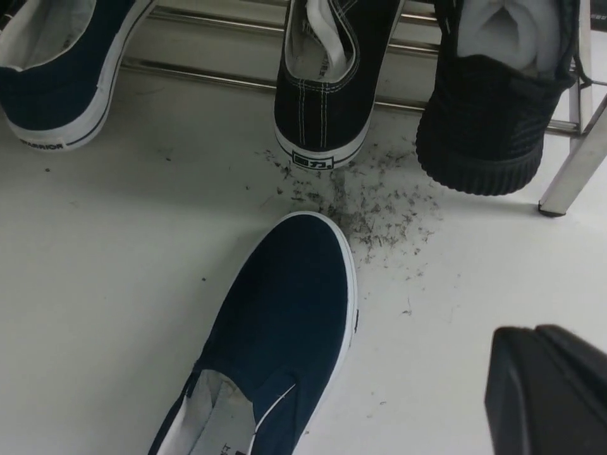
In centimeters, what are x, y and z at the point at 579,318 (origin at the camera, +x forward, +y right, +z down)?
(43.6, 20.9, 6.9)

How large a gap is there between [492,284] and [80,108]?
33.3cm

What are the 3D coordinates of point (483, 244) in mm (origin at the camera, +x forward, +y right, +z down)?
(469, 147, 14)

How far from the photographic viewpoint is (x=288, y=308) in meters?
0.376

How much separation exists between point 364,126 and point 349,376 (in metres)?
0.181

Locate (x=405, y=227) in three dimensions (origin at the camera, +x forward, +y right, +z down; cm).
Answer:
(47.7, 8.5, 0.0)

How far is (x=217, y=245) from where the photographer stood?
471mm

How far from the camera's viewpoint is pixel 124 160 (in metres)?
0.514

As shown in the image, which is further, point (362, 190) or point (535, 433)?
point (362, 190)

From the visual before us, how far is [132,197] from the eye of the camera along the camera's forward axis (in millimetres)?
496

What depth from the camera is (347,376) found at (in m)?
0.417

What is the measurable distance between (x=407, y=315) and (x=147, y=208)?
23.4 centimetres

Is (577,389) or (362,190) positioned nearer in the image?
(577,389)

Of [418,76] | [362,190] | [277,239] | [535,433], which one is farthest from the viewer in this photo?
[418,76]

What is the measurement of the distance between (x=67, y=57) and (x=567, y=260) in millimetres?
400

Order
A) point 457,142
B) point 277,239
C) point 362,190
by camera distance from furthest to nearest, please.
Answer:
point 362,190, point 277,239, point 457,142

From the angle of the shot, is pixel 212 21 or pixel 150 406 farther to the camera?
pixel 212 21

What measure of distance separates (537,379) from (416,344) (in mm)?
346

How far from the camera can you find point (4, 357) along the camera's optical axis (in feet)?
1.399

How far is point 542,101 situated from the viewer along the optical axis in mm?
348

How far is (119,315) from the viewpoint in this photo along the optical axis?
0.442 m

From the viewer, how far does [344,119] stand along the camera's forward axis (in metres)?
0.377

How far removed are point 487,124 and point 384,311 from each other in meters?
0.161
